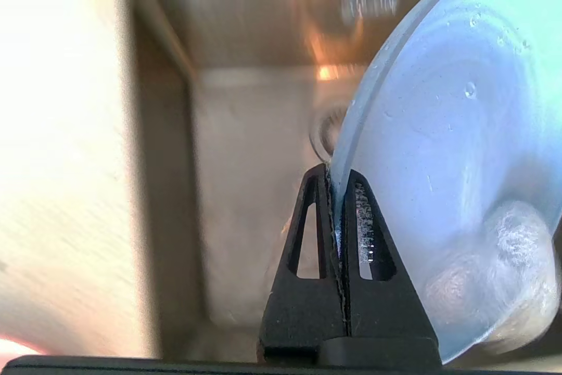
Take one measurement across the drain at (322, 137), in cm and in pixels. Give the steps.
Actual span ≈ 8.3 cm
Edge pixels: (317, 155), (332, 106)
Span in pixels = √((332 − 317)² + (155 − 106)²) = 51 px
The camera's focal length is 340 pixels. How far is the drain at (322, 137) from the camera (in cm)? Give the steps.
Depth = focal length × actual span / span in pixels = 340 × 8.3 / 51 = 55.3 cm
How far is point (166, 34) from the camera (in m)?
0.394
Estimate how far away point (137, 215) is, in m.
0.287
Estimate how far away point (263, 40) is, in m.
0.441
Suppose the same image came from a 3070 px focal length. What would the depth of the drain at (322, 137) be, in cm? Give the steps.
Depth = focal length × actual span / span in pixels = 3070 × 8.3 / 51 = 499.6 cm
